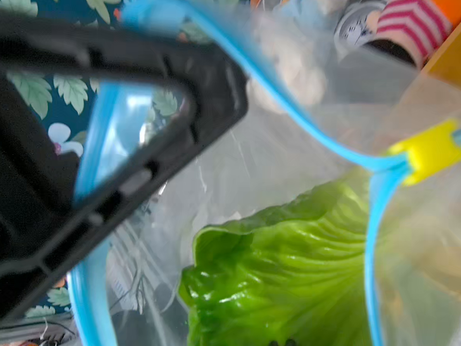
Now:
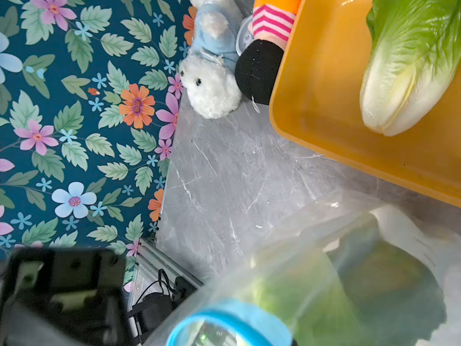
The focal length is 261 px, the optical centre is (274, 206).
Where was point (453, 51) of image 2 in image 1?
out of view
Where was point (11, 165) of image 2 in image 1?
out of view
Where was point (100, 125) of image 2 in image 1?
hidden
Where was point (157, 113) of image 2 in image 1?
hidden
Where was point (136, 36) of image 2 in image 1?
out of view
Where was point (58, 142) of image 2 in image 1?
hidden
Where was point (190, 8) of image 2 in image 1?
out of view
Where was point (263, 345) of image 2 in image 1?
moved
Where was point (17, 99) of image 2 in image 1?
out of view
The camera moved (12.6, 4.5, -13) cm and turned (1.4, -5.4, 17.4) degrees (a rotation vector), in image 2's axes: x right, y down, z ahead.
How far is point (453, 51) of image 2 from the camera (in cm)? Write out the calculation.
Same point in image 1: out of view, so can't triangulate
Estimated depth ~ 28.0 cm
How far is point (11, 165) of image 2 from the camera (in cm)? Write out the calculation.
Same point in image 1: out of view, so can't triangulate
Estimated depth ~ 53.9 cm
